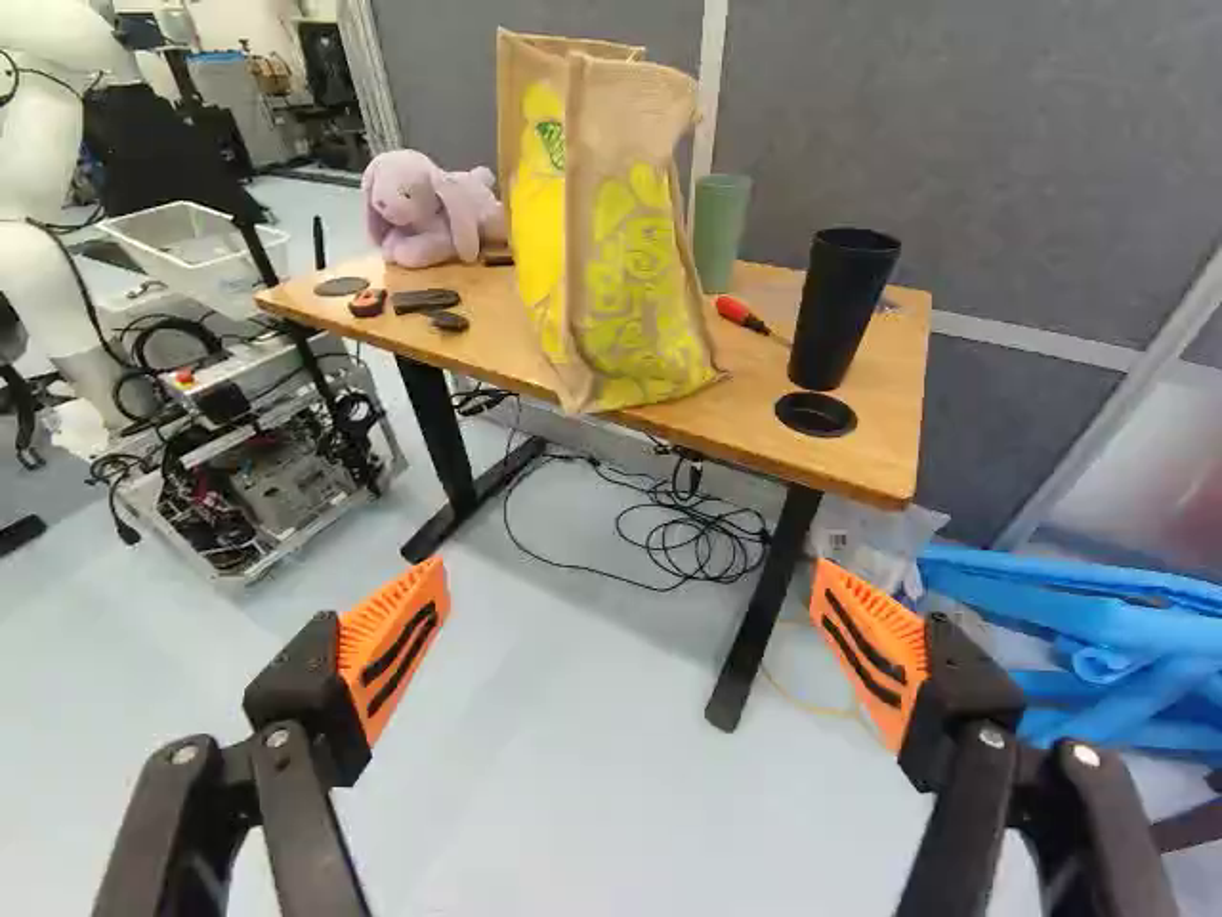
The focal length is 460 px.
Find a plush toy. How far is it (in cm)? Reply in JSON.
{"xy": [430, 214], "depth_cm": 85.9}
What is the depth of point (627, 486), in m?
1.502
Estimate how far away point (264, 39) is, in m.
4.775
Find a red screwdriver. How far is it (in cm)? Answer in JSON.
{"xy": [732, 310], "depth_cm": 73.0}
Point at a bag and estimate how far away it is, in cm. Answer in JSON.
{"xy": [592, 119], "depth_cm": 36.7}
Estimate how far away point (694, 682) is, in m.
1.033
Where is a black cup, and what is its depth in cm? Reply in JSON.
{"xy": [850, 258], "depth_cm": 47.3}
